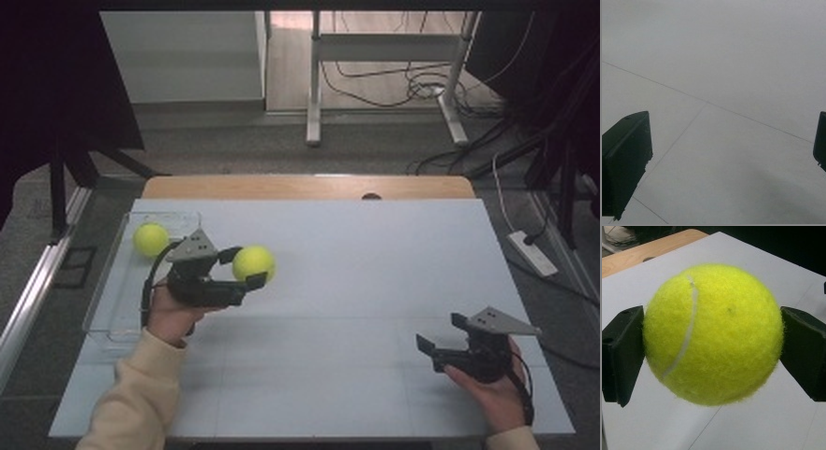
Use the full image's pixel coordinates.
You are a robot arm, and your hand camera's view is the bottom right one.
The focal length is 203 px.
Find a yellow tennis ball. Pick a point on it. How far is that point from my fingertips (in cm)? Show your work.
Where the fingertips would meet: pixel (707, 329), depth ≈ 10.8 cm
Yellow tennis ball: pixel (712, 333), depth ≈ 6.4 cm
Forward = object depth - fingertip depth = 6.4 - 10.8 = -4.4 cm
Right of the fingertips ≈ 0.0 cm
Down from the fingertips ≈ 0.3 cm
Distance = sqrt(forward^2 + right^2 + down^2) = sqrt((-4.4)^2 + 0.0^2 + 0.3^2) = 4.4 cm
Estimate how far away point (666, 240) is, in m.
0.56
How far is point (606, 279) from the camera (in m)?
0.37
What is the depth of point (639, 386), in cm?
23.3
